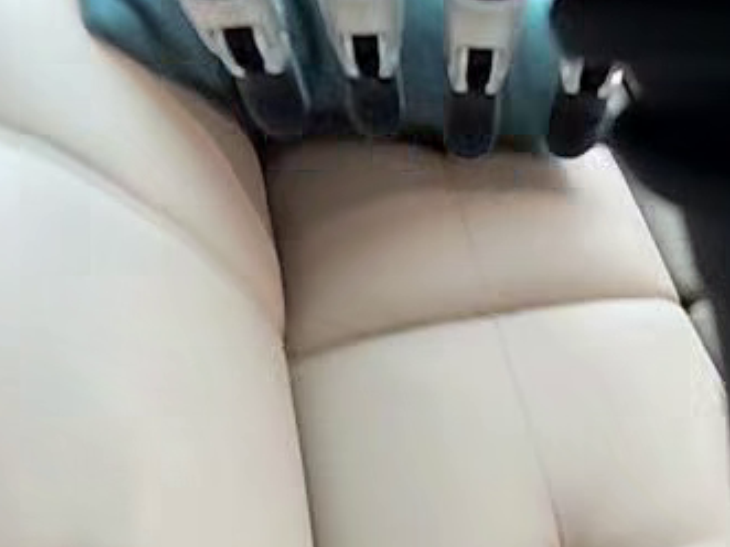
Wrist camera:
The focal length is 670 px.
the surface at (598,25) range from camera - 0.058 metres
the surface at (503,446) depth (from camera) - 0.570 metres
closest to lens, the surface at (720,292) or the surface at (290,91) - The surface at (720,292)
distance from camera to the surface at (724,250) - 0.059 metres
